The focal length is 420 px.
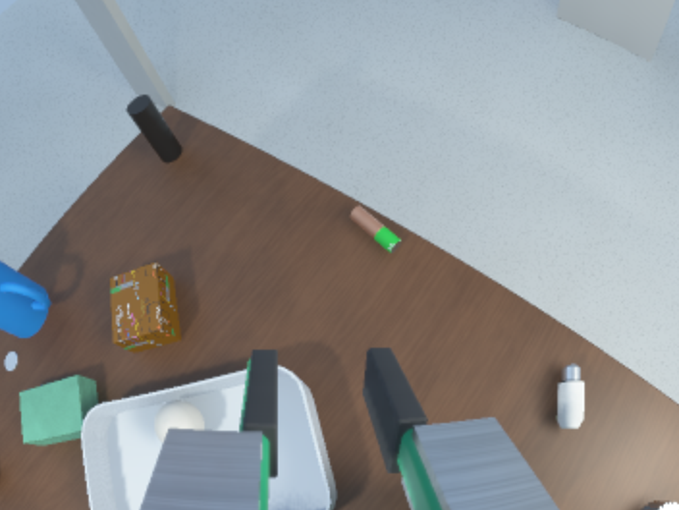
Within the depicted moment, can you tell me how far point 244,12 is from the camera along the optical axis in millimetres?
1634

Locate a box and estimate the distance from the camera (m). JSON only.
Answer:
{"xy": [143, 308], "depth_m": 0.322}

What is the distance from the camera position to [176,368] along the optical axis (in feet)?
1.09

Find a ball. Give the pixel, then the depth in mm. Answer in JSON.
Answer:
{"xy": [176, 418], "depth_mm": 274}

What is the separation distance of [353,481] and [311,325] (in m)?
0.13

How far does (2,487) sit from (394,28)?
1702 millimetres

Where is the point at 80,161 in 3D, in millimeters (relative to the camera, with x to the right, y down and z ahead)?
(-974, -360, 1347)

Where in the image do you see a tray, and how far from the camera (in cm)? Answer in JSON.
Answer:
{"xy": [135, 451], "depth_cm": 30.0}

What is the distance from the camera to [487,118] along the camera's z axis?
1193 mm

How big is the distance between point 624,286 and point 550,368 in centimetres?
84.0

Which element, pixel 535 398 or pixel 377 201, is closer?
pixel 535 398

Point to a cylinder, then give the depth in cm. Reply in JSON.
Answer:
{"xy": [155, 128], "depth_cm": 39.2}

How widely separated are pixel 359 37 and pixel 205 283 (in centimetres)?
137.4

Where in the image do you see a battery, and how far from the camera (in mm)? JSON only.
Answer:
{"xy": [375, 228], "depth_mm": 356}

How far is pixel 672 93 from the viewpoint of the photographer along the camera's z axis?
3.868 ft

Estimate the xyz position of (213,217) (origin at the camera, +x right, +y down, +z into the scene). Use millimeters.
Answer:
(-124, -37, 399)

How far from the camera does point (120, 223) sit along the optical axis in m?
0.41

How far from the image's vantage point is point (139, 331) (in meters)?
0.31

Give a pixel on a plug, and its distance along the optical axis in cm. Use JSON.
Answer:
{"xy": [570, 398], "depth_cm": 26.9}

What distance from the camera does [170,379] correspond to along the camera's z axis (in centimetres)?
33.0

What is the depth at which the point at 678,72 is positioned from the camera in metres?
1.23
